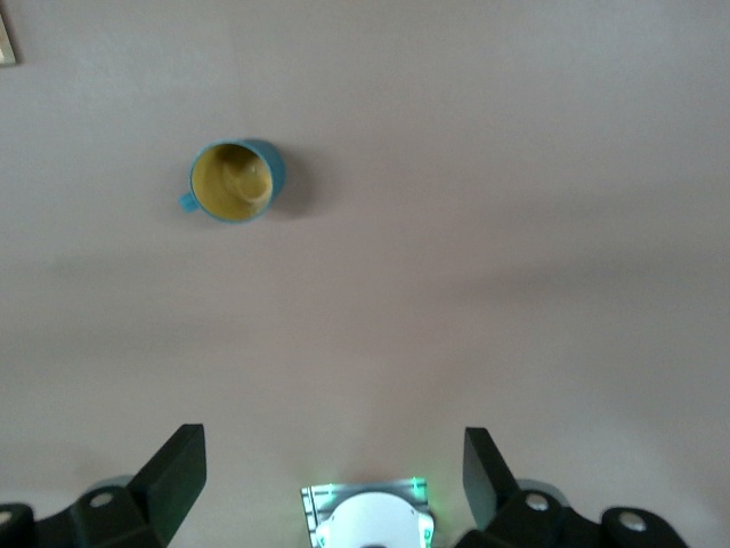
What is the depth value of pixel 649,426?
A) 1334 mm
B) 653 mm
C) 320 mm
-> B) 653 mm
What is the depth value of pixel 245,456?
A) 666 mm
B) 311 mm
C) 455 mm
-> A) 666 mm
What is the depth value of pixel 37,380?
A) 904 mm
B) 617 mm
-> B) 617 mm
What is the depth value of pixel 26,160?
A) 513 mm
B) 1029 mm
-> A) 513 mm
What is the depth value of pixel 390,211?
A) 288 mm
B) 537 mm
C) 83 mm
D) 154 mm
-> B) 537 mm
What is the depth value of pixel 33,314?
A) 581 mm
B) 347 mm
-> A) 581 mm
